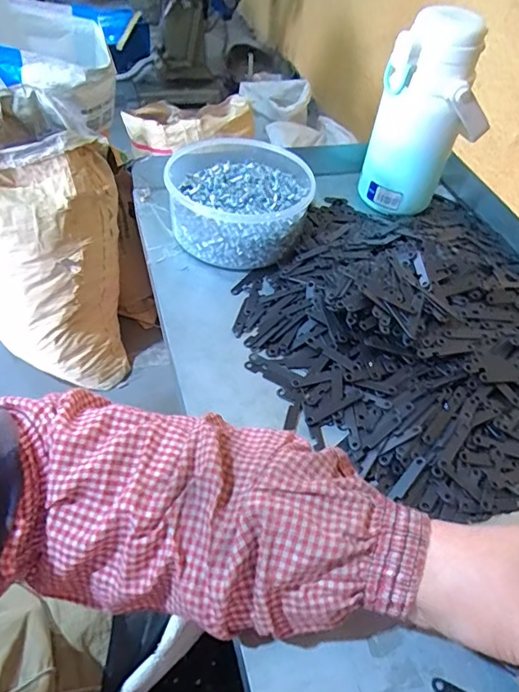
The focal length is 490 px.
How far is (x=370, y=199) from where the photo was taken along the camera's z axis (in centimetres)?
59.0

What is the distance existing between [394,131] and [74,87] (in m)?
1.197

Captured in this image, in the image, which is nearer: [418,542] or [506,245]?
[418,542]

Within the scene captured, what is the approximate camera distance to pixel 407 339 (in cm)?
40.0

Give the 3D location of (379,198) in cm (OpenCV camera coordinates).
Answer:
(14.3, -17.6, 58.0)

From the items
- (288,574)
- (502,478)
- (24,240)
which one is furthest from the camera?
(24,240)

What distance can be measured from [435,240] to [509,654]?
0.387 m

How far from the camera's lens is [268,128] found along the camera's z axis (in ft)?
6.973

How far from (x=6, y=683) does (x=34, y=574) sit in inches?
8.18

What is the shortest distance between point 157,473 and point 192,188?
13.62 inches

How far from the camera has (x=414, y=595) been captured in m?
0.236

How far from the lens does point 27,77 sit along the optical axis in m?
1.276

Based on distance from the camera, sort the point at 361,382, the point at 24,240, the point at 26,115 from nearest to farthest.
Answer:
the point at 361,382
the point at 24,240
the point at 26,115

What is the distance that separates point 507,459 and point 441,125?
0.343 meters

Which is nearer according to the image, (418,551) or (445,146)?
(418,551)

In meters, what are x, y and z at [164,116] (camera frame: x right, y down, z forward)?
(-0.274, -0.665, 1.411)

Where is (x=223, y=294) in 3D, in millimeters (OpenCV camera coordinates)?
(-36, -51, 475)

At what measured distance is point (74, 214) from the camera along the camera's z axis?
113.1cm

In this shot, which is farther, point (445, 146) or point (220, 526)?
point (445, 146)

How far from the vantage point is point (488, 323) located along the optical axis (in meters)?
0.431

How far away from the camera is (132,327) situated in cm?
159.0

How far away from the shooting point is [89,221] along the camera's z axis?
116.5 cm

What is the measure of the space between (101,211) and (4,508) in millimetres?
1056
